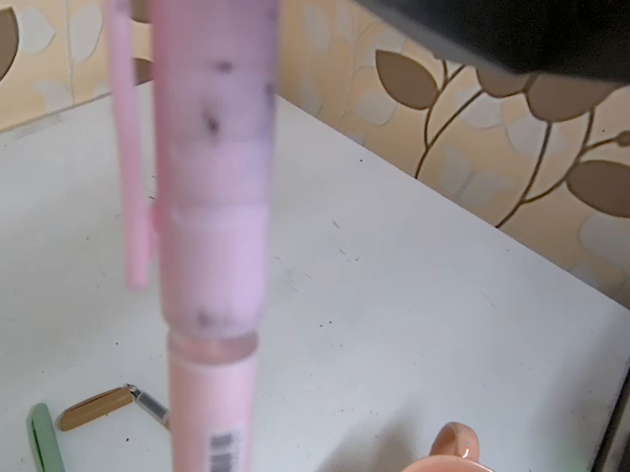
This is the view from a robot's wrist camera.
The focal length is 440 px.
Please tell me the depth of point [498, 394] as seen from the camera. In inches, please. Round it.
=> 18
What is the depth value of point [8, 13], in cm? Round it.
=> 49
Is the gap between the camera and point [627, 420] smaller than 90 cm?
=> Yes
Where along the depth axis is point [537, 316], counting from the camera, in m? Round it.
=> 0.54
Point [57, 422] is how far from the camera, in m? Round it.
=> 0.30
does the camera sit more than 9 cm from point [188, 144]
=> No
